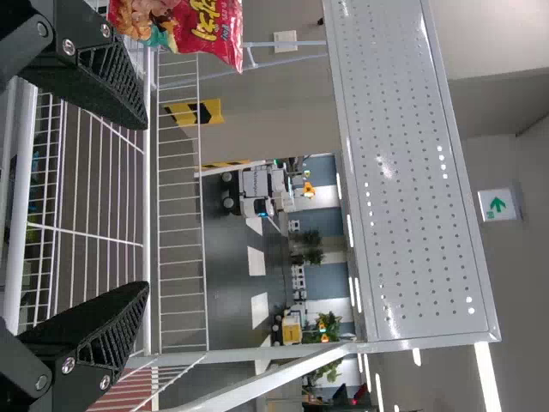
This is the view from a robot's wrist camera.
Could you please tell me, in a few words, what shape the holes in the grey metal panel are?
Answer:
Small and round
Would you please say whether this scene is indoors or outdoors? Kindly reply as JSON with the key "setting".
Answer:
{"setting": "indoors"}
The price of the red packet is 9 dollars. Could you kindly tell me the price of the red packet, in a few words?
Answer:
9 dollars
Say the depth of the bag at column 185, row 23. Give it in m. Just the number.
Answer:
0.57
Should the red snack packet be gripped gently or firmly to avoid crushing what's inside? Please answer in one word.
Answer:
Gently
